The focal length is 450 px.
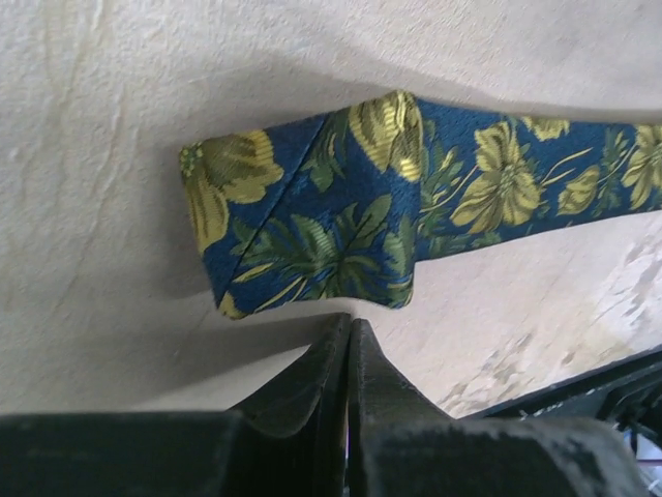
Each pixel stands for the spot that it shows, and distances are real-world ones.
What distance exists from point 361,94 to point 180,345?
8.2 centimetres

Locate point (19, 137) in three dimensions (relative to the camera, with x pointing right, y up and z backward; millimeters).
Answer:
(-55, 20, -84)

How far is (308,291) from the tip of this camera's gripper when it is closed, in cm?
6.2

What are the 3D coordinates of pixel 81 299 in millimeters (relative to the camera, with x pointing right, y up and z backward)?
(-56, -12, -105)

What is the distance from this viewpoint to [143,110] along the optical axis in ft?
0.297

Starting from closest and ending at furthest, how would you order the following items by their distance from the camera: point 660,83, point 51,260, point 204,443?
point 204,443 < point 51,260 < point 660,83

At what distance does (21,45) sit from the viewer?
78 millimetres

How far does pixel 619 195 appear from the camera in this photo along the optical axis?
0.165 meters

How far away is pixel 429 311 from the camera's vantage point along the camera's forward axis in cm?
17.3

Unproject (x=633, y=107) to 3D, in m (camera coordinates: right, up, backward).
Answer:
(0.120, 0.056, -0.166)

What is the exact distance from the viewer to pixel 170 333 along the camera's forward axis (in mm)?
122

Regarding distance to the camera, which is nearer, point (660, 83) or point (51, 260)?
point (51, 260)

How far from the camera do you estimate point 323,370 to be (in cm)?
9.6

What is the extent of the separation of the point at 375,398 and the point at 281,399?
17 millimetres

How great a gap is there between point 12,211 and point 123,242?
2.0 cm

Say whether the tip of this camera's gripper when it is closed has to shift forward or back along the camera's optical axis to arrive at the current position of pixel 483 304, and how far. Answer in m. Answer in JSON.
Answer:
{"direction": "forward", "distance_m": 0.042}

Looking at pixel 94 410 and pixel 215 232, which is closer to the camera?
pixel 215 232

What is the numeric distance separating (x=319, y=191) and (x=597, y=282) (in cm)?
22.0

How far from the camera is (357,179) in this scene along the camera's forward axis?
0.249ft

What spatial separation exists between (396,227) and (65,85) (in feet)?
0.208

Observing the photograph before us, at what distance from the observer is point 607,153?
0.151 meters

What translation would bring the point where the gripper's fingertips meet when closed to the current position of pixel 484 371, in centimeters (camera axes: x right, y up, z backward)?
(7.3, -3.9, -7.7)

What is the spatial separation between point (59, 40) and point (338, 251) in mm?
59

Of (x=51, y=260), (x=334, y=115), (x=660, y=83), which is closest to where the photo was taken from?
(x=334, y=115)

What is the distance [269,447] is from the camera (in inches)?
1.68

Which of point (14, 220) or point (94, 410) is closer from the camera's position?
point (14, 220)

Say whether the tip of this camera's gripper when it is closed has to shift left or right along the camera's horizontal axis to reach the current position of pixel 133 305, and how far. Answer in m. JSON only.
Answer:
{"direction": "left", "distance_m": 0.054}
